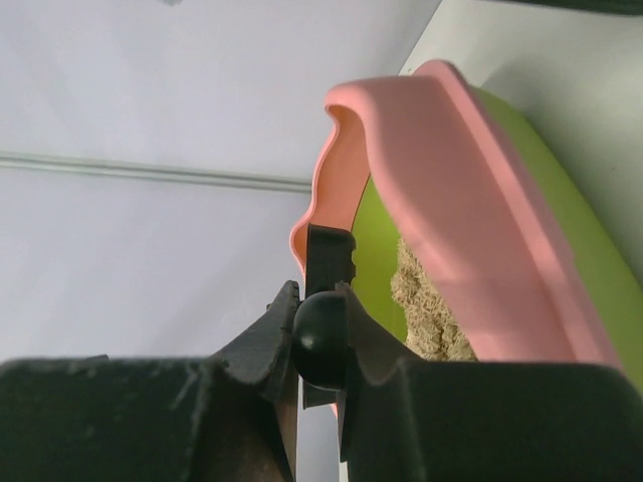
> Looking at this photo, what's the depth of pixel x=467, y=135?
24.0 centimetres
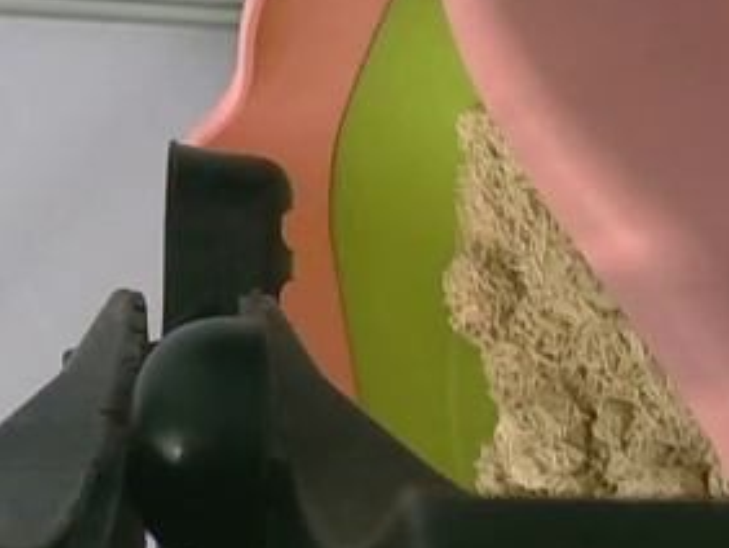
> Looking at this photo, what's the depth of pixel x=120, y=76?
91.0 centimetres
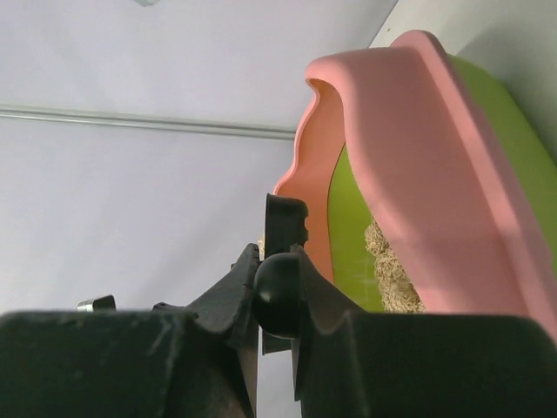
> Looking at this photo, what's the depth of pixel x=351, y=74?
23.3 centimetres
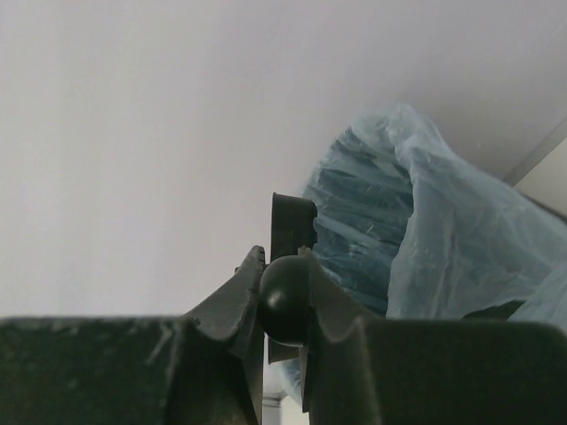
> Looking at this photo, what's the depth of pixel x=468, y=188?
19.8 centimetres
